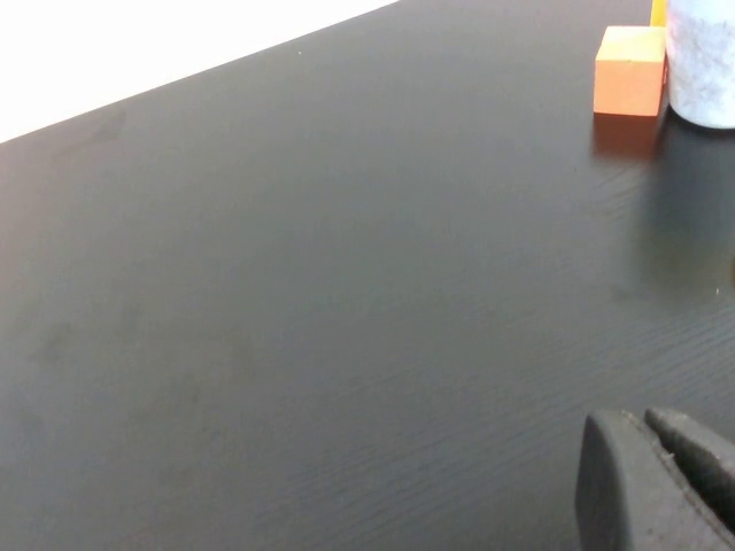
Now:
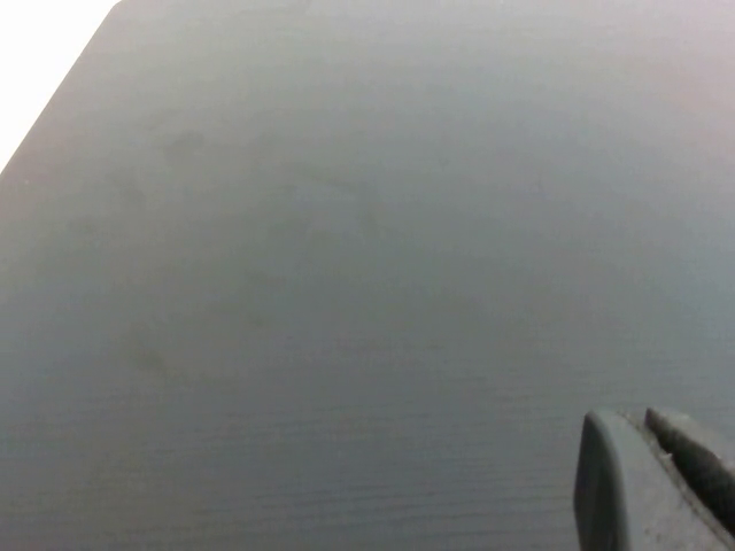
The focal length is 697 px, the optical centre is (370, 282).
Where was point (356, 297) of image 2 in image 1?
[263, 484]
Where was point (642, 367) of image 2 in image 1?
[507, 470]
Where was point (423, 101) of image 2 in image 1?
[259, 222]
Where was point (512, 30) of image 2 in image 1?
[316, 101]
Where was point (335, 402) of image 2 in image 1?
out of view
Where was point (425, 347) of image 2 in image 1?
[334, 516]
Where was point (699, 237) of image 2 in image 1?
[523, 305]
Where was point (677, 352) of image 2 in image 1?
[530, 443]
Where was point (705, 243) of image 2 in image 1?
[529, 311]
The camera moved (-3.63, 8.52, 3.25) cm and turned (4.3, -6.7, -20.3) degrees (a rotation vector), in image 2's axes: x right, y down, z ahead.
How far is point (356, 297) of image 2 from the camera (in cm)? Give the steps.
Match in image 1: (263, 484)
Lens distortion: small
Without the rotation = (263, 484) rotated by (-4.3, 6.7, 20.3) degrees = (269, 501)
Parallax in y = 501 − 297 = 204 px
Pixels from centre = 501 − 282 = 219 px
Depth = (focal length × move down − pixels from centre × move ahead) ÷ parallax = (697 × 8.52 − 219 × 3.25) ÷ 204 = (5938.44 − 711.75) ÷ 204 = 5226.69 ÷ 204 = 25.6 cm
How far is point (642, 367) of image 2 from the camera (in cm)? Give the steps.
Match in image 1: (507, 470)
Lens distortion: small
Without the rotation = (507, 470) rotated by (-4.3, 6.7, 20.3) degrees = (509, 585)
Parallax in y = 585 − 367 = 218 px
Pixels from centre = 585 − 282 = 303 px
Depth = (focal length × move down − pixels from centre × move ahead) ÷ parallax = (697 × 8.52 − 303 × 3.25) ÷ 218 = (5938.44 − 984.75) ÷ 218 = 4953.69 ÷ 218 = 22.7 cm
